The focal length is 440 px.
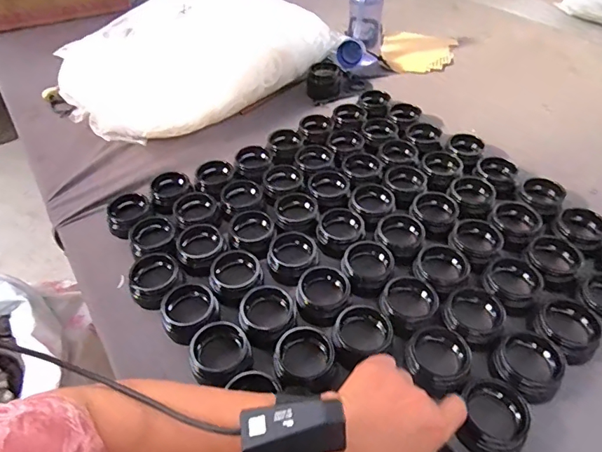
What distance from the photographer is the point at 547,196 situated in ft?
2.144

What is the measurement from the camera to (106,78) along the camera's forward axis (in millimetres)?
809

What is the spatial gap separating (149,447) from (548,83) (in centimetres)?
102.5

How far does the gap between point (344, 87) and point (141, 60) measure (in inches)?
16.28

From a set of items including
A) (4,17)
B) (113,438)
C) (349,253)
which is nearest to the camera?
(113,438)

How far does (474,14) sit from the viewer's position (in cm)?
120.0

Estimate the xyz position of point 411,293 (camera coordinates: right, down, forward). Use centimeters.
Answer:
(12.7, 7.8, 52.5)

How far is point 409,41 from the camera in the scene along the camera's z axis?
1.054 meters

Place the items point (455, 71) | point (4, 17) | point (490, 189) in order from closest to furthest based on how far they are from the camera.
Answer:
point (490, 189) → point (455, 71) → point (4, 17)

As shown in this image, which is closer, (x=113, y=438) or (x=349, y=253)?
(x=113, y=438)

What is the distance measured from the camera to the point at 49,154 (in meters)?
0.780

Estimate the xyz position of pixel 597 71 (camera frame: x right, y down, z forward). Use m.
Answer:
(0.646, -0.338, 0.992)

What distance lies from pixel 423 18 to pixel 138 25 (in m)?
0.758

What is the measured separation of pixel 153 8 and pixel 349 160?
488 millimetres

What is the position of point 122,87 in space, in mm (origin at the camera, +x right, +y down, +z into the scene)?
(-345, -267, 838)

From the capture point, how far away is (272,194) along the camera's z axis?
0.674 m

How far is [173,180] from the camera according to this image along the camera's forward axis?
0.667m

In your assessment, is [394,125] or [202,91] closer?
[394,125]

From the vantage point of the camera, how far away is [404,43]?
1043 millimetres

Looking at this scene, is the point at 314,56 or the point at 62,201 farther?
the point at 314,56

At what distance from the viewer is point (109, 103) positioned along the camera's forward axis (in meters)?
0.827

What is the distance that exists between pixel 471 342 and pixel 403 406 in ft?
0.614

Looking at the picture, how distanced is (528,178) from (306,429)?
53.6 cm
